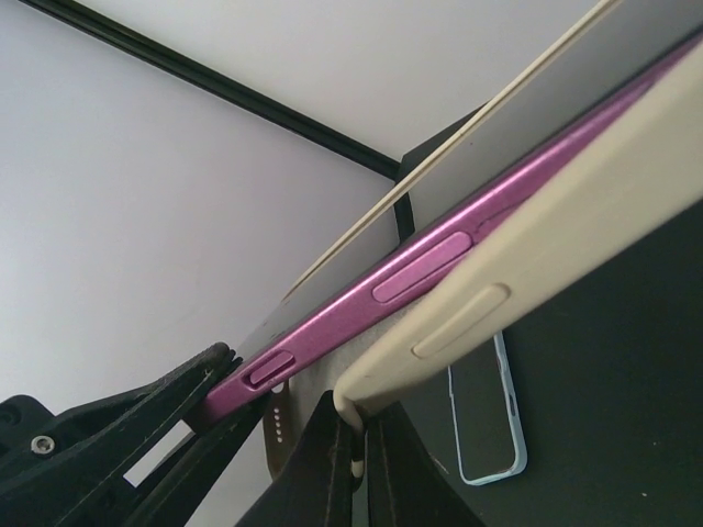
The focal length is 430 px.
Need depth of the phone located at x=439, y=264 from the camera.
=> 0.067 meters
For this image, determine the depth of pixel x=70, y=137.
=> 0.691 meters
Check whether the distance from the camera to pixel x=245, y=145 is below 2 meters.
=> yep
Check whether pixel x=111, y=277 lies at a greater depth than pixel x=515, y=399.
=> yep
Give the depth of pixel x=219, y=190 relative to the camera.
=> 0.761 meters
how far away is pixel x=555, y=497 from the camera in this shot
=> 0.321 meters
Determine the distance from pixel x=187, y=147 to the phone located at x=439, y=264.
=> 0.774 meters
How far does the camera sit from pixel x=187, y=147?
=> 0.752 meters
